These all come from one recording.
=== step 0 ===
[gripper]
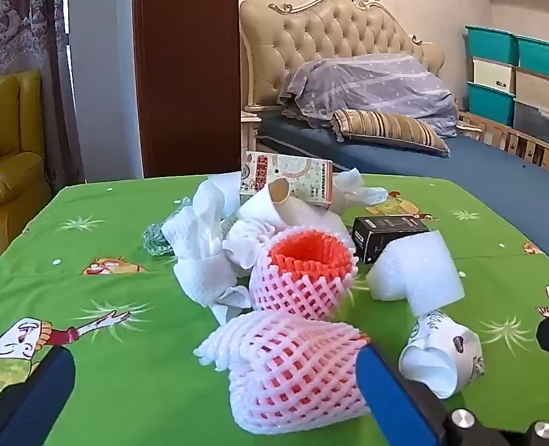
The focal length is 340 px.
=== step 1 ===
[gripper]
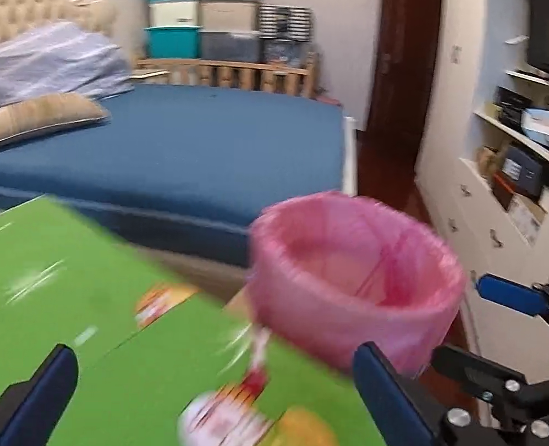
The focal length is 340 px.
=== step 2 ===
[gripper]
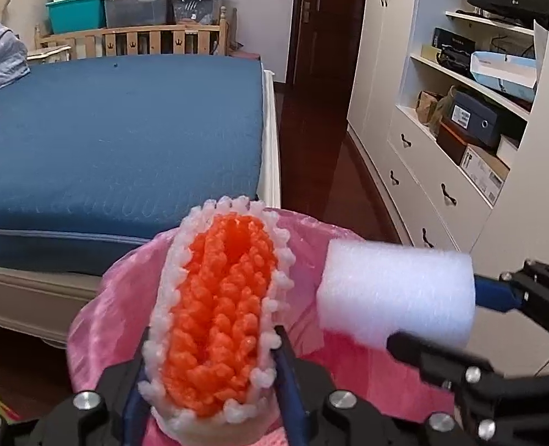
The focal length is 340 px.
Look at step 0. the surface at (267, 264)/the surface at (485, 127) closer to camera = the surface at (267, 264)
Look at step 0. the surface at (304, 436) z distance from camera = 7 inches
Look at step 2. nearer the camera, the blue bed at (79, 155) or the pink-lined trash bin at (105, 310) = the pink-lined trash bin
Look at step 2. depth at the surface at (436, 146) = 49 inches
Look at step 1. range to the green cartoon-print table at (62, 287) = 10 inches
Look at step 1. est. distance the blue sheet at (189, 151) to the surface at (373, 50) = 124 inches
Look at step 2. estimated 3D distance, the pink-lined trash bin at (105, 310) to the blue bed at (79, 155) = 23 inches
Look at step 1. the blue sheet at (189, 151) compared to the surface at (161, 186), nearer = the surface at (161, 186)
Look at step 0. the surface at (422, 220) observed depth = 19 inches
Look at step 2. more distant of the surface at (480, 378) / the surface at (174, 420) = the surface at (480, 378)
